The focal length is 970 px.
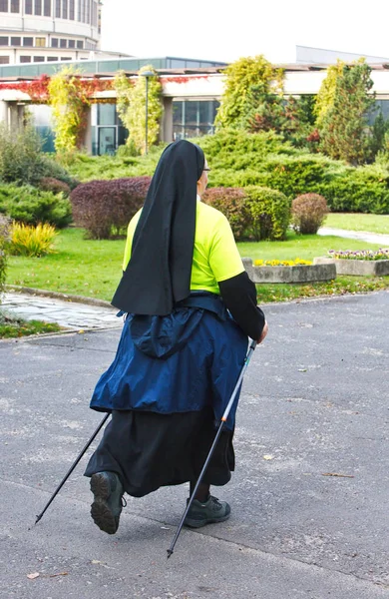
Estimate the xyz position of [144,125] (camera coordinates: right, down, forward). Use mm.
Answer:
(-2439, -8429, 46812)

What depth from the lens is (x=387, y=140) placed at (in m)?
38.1

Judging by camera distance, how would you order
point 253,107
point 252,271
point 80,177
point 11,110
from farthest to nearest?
point 11,110 > point 253,107 > point 80,177 > point 252,271

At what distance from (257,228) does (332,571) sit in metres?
17.1

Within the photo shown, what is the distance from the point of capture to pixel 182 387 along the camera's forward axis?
4.24m

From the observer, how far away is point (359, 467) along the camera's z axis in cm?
559

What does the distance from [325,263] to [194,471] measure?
1081 cm

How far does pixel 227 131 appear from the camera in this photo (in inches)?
1458

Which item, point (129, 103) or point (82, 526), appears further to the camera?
point (129, 103)

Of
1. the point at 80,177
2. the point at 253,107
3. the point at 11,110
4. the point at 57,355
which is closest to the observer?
the point at 57,355

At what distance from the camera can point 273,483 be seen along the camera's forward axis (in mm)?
5262

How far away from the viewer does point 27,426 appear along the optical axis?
634cm

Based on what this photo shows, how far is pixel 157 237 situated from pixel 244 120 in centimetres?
3865

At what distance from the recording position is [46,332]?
32.9 ft

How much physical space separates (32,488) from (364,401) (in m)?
3.07

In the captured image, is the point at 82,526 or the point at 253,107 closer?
the point at 82,526

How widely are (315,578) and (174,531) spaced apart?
0.79m

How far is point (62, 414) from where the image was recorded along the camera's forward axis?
6.69 meters

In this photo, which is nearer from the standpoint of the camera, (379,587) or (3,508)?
(379,587)

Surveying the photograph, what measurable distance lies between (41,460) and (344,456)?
1.80 metres

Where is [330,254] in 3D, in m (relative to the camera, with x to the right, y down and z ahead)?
(2.25, -0.75, 16.00)

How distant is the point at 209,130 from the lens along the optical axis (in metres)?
49.5

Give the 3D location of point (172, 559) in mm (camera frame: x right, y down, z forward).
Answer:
(-96, 1113, 4141)
